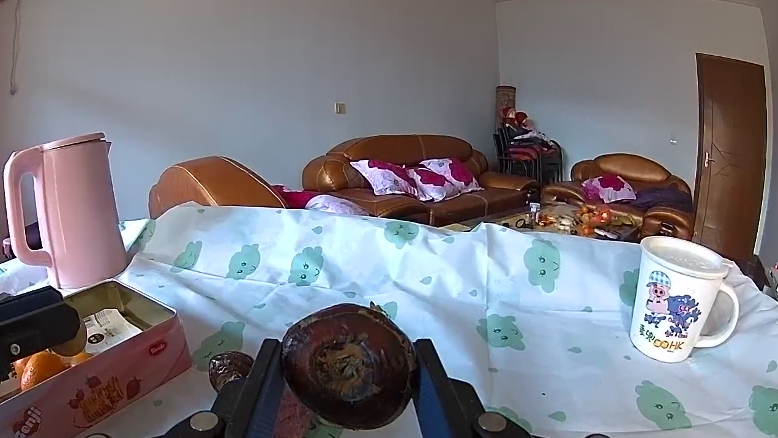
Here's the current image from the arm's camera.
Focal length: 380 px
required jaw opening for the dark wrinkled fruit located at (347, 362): 4 cm.
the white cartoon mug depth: 24 cm.
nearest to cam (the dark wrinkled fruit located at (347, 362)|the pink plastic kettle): The dark wrinkled fruit.
